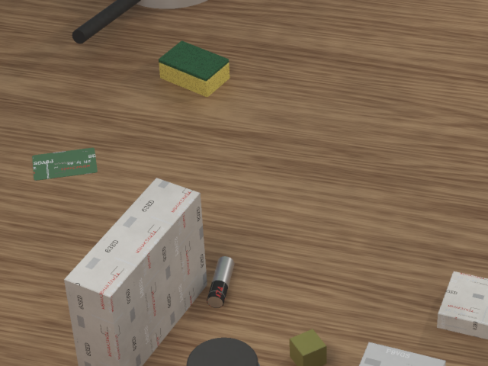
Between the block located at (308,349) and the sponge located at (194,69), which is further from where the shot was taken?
The sponge
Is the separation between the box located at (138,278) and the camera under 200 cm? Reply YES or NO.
YES
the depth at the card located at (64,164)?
196 cm
